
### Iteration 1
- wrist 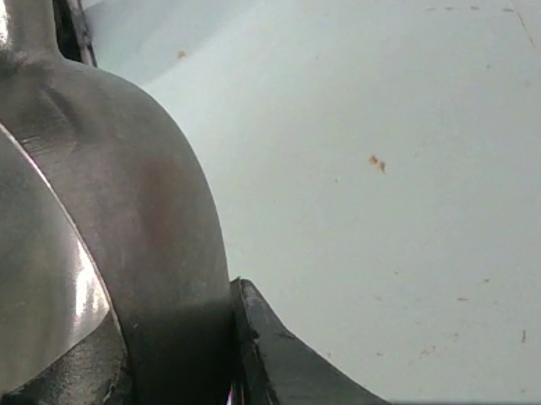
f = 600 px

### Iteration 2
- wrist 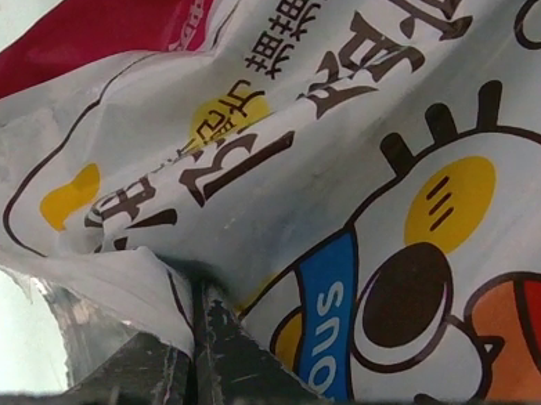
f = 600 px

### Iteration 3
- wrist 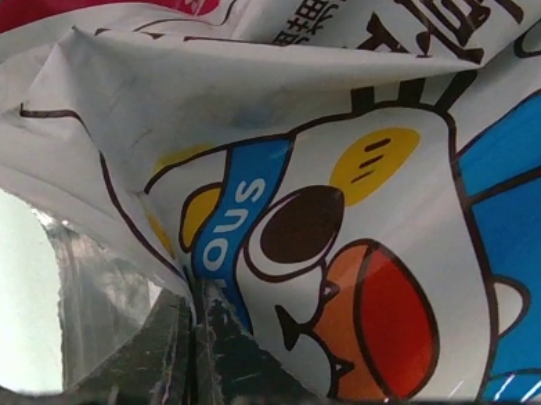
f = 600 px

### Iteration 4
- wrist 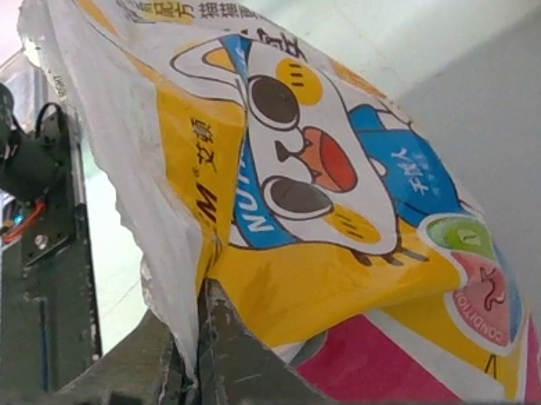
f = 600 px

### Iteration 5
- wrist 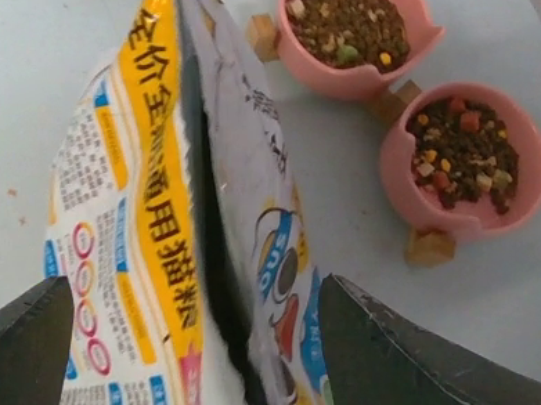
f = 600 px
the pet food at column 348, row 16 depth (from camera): 51.4 cm.
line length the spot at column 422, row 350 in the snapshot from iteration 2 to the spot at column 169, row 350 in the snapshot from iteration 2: 6.3 cm.
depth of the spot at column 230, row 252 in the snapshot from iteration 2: 13.9 cm.
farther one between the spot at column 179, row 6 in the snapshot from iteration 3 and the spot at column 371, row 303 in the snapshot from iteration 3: The spot at column 179, row 6 in the snapshot from iteration 3.
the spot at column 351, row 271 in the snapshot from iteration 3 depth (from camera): 15.1 cm.
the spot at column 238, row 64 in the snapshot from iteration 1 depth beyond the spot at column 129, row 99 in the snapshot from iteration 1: 35.9 cm.
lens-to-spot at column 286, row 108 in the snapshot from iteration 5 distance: 52.0 cm.
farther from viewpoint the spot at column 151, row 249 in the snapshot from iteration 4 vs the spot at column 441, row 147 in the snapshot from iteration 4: The spot at column 441, row 147 in the snapshot from iteration 4.
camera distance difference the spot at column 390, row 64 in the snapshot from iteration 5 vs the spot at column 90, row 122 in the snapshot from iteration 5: 24.7 cm.
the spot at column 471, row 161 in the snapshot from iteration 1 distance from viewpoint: 38.0 cm.
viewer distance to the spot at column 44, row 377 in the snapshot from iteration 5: 11.6 cm.
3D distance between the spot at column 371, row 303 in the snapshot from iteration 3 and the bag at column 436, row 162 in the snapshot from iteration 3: 3.9 cm.
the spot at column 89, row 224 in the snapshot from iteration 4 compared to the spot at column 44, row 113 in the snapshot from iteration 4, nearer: The spot at column 89, row 224 in the snapshot from iteration 4.
